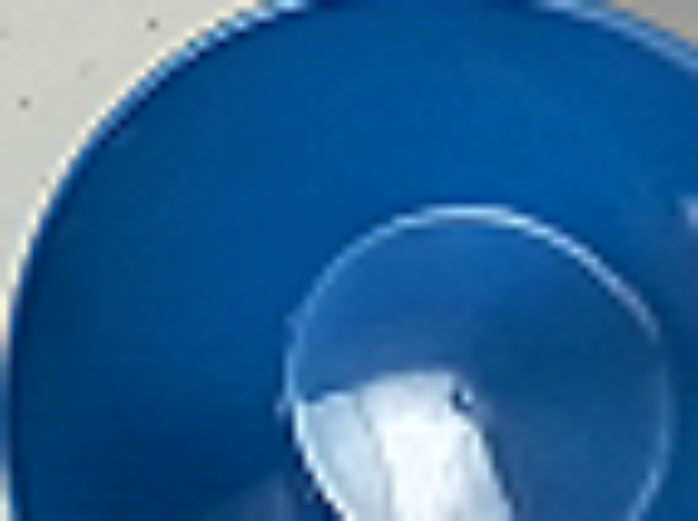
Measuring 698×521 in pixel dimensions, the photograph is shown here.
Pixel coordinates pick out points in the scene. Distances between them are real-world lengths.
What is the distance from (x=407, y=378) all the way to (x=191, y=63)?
9.0cm

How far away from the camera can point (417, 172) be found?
19.7 cm

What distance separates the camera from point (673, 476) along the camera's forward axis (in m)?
0.19

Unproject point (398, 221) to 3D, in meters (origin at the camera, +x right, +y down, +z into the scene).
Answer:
(0.011, -0.009, 0.208)

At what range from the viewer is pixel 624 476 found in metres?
0.19

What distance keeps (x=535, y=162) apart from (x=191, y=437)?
0.334 ft

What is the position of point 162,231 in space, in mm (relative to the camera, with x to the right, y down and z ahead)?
(-42, -7, 197)

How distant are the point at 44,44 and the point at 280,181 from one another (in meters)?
0.11

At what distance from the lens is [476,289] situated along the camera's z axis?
204 millimetres

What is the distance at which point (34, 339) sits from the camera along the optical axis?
0.19m

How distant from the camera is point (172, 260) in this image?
0.661ft

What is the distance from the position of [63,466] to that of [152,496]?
2.2 cm

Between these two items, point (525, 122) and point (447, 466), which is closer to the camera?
point (525, 122)

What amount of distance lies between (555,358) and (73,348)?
4.19 inches

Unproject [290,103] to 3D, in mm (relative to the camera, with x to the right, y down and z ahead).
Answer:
(-13, -33, 183)

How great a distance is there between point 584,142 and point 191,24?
0.12 meters

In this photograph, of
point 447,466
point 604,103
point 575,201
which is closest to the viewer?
point 604,103

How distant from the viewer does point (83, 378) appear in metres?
0.20

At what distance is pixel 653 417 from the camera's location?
0.19m

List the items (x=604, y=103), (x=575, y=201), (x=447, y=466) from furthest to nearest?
1. (x=447, y=466)
2. (x=575, y=201)
3. (x=604, y=103)

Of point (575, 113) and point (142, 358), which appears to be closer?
point (575, 113)

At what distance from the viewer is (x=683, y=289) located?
17.8cm
